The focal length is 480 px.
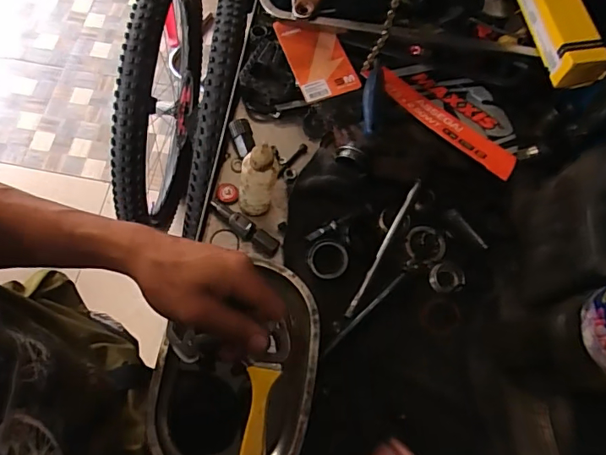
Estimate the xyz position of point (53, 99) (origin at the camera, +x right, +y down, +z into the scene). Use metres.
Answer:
(-0.860, -0.443, 1.540)

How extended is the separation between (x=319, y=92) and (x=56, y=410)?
0.44 metres

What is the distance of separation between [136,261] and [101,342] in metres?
0.20

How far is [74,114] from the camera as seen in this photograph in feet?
5.05

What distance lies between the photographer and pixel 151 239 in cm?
36.6

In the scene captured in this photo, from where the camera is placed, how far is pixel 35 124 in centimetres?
149.9

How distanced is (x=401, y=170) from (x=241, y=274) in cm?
28.8

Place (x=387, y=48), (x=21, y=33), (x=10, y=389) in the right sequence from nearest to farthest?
(x=10, y=389) < (x=387, y=48) < (x=21, y=33)

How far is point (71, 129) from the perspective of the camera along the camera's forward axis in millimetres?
1518

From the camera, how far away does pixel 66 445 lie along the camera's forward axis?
327 millimetres

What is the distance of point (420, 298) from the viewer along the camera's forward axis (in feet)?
1.82

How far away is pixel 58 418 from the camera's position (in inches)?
13.04

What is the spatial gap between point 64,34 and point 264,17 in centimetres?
136.2

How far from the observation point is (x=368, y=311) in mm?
535

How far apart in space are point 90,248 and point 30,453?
0.456 feet

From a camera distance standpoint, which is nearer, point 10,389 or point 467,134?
point 10,389

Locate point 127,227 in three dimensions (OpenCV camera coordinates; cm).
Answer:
(-14.0, -0.1, 36.9)

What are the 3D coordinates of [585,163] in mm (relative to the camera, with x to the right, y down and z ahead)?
(262, -62, 471)

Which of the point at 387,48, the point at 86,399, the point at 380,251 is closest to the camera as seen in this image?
the point at 86,399

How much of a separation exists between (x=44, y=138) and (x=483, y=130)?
1.43 m

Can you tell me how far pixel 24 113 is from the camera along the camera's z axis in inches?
58.63

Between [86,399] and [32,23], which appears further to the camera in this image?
[32,23]
